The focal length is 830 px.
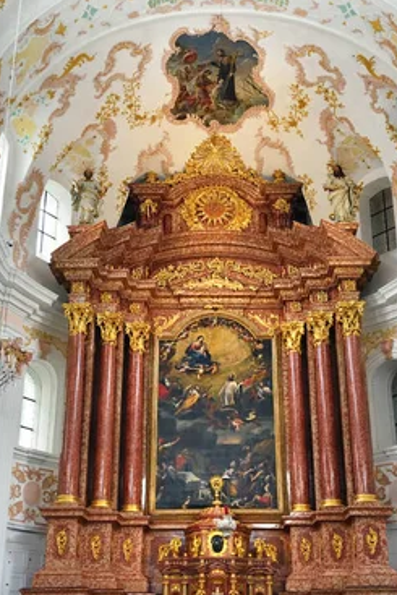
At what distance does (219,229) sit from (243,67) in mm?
3738

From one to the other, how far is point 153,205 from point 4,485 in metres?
7.51

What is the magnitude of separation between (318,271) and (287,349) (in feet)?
6.23

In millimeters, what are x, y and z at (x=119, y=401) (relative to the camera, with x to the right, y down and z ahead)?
(-1732, 2265, 18076)

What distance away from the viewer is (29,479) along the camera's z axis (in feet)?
57.3

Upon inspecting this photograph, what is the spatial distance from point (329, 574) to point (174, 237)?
333 inches

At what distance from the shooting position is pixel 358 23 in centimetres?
1707

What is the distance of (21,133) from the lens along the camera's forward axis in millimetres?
18411

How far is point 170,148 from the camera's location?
802 inches

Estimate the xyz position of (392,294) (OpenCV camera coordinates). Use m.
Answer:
(4.30, -0.07, 18.31)

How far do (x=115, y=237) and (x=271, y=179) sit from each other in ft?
14.1

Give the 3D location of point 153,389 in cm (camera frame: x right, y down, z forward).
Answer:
(-101, 207, 1854)

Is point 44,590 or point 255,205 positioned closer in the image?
point 44,590

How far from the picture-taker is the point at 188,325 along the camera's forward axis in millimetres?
19245

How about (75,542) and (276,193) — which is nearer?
(75,542)

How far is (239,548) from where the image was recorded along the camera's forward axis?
16330 mm

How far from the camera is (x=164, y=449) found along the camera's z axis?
1787 cm

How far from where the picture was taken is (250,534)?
1692cm

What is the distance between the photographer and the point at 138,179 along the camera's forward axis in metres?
20.7

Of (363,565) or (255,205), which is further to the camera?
(255,205)

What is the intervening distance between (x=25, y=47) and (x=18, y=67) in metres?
0.45
